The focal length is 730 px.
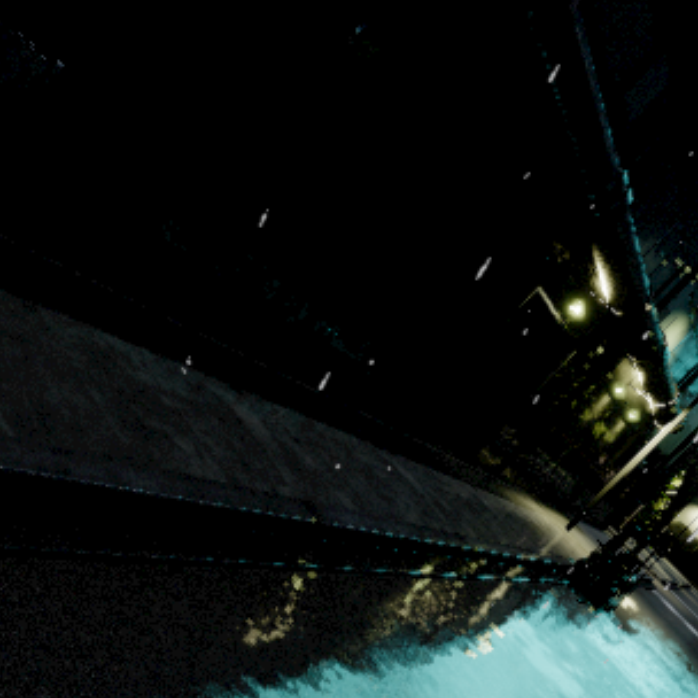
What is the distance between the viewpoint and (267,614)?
227 inches

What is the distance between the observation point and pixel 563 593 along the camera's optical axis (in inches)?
662

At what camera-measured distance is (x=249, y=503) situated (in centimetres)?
645

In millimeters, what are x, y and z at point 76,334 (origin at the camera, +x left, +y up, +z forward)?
(2473, 117, 6740)

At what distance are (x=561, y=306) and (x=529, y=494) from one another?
1086 cm

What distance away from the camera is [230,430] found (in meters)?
7.76

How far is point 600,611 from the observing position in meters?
18.1

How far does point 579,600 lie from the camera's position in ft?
56.2

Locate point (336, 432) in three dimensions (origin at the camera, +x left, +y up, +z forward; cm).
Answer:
(18, -133, 1138)

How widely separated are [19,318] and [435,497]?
873 centimetres

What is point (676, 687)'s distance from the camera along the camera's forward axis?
1801cm

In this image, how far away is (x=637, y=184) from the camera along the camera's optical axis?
16.5m

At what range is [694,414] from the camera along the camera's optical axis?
125 ft

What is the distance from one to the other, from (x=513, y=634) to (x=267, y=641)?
20.9 feet

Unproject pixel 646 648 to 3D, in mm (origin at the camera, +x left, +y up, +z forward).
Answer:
(-8023, -8115, 19559)
